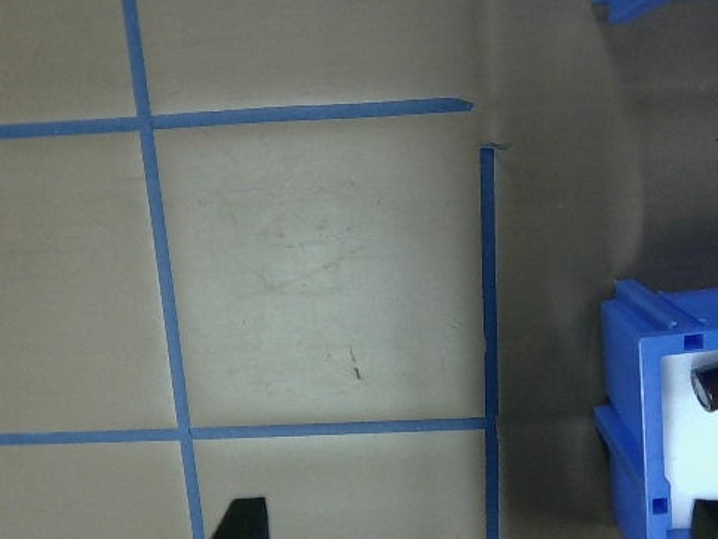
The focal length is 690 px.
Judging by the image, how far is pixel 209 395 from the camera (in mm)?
537

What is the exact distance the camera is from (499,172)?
48.1 cm

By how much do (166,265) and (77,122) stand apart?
11.6cm

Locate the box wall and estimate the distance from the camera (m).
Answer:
(625, 428), 0.449 m

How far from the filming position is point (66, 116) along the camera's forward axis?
505 millimetres

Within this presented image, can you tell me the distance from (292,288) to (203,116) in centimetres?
13.7

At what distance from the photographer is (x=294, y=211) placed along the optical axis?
50.2 centimetres

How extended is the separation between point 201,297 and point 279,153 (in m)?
0.123

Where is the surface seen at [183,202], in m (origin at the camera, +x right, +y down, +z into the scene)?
(-0.126, -0.048, 0.509)

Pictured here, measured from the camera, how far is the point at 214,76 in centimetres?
48.9

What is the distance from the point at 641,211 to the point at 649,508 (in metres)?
0.207

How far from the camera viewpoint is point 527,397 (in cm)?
51.1

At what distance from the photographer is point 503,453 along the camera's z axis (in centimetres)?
52.2

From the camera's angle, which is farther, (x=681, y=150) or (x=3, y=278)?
(x=3, y=278)

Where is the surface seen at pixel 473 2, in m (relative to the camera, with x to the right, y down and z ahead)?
(0.077, -0.179, 0.461)

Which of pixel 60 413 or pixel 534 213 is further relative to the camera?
pixel 60 413

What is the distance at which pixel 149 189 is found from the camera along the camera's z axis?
51.0cm
